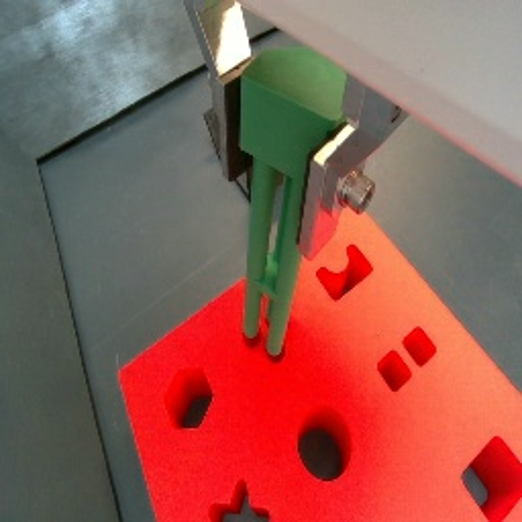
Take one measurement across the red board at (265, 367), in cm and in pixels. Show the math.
Physical size ≈ 26.3 cm
Edge pixels: (127, 367), (494, 367)
Size in pixels = 494 - 127 = 367 px
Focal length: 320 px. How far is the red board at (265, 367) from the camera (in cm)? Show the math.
Depth = focal length · physical size / size in pixels = 320 · 26.3 / 367 = 22.9 cm
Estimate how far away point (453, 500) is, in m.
0.19
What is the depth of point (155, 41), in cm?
46.8
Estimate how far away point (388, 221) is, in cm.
34.3
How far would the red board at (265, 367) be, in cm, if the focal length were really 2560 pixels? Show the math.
Depth = focal length · physical size / size in pixels = 2560 · 26.3 / 367 = 183.5 cm
